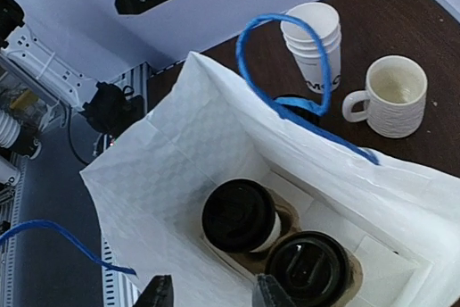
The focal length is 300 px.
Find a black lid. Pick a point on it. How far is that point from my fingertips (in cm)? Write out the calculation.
Where the fingertips would meet: at (212, 291), depth ≈ 9.2 cm
Black lid: at (240, 213), depth ≈ 33.0 cm
Forward = object depth - fingertip depth = 33.0 - 9.2 = 23.8 cm
Right of the fingertips ≈ 3.5 cm
Down from the fingertips ≈ 4.0 cm
Distance = sqrt(forward^2 + right^2 + down^2) = sqrt(23.8^2 + 3.5^2 + 4.0^2) = 24.4 cm
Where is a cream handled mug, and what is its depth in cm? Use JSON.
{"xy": [394, 121], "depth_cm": 37.5}
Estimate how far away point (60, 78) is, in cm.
48.9
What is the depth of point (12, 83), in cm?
89.5
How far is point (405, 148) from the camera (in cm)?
39.1
